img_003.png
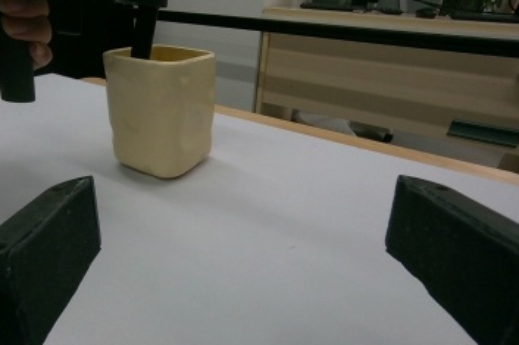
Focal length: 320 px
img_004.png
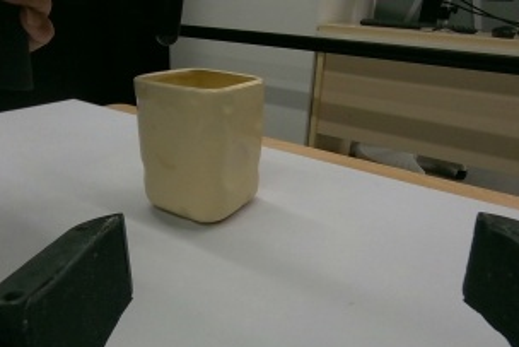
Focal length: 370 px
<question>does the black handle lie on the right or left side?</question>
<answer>Left</answer>
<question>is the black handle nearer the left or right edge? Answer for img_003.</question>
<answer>Left</answer>
